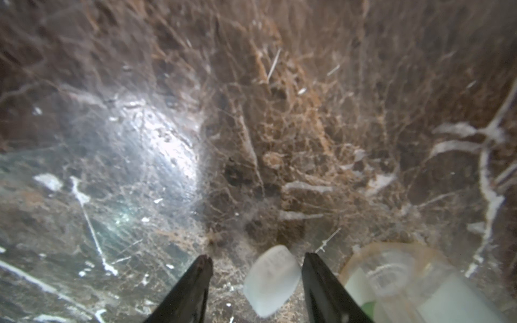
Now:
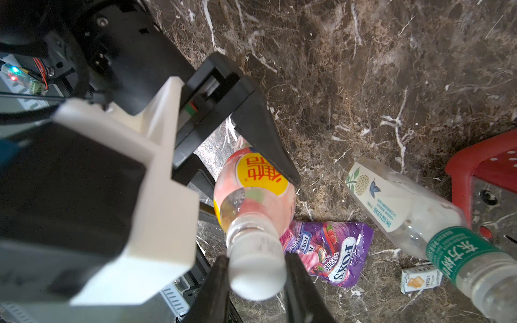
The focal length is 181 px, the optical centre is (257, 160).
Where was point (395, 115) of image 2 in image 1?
[489, 116]
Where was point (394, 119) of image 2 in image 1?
[482, 130]
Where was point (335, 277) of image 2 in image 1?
out of view
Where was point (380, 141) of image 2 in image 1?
[427, 199]
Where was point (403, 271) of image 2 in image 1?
out of view
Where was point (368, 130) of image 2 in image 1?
[392, 177]
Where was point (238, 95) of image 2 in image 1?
moved
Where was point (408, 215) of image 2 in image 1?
out of view
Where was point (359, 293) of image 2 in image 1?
out of view
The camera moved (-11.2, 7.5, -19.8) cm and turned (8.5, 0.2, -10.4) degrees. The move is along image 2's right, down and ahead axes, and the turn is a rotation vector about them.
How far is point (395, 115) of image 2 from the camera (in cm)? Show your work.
In image 1: (489, 116)
Lens distortion: small
With the camera's turn undone = (489, 116) rotated by (-8.5, -0.2, 10.4) degrees = (487, 185)
Parallax in x = 487 - 395 = 92 px
Pixels from centre = 487 - 257 = 230 px
Depth = (focal length * move right - pixels from centre * move ahead) / parallax = (181 * (-11.2) - 230 * (-19.8)) / 92 = (-2027.2 - (-4554)) / 92 = 2526.8 / 92 = 27.5 cm
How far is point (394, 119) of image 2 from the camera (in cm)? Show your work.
In image 1: (482, 130)
Lens distortion: small
With the camera's turn undone = (482, 130) rotated by (-8.5, -0.2, 10.4) degrees = (480, 198)
Parallax in x = 480 - 394 = 86 px
Pixels from centre = 480 - 257 = 223 px
Depth = (focal length * move right - pixels from centre * move ahead) / parallax = (181 * (-11.2) - 223 * (-19.8)) / 86 = (-2027.2 - (-4415.4)) / 86 = 2388.2 / 86 = 27.8 cm
